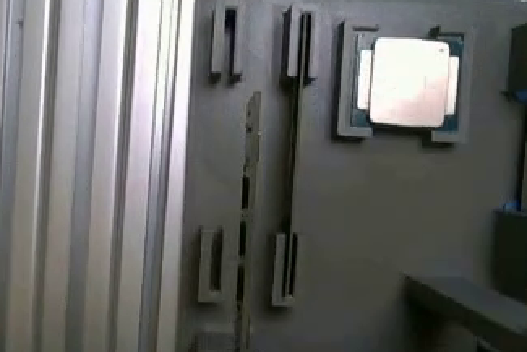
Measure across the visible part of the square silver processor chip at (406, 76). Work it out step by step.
True size ≈ 4.3 cm
Endpoints: (406, 38), (406, 125)
Size in pixels = 125 - 38 = 87 px
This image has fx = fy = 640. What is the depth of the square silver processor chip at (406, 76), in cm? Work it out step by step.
Distance = focal length * true size / size in pixels = 640 * 4.3 / 87 = 31.6 cm
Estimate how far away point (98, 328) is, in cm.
34.0
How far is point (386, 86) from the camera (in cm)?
31.2
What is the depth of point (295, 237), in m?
0.31
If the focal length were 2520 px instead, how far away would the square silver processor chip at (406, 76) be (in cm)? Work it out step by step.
Distance = focal length * true size / size in pixels = 2520 * 4.3 / 87 = 124.6 cm
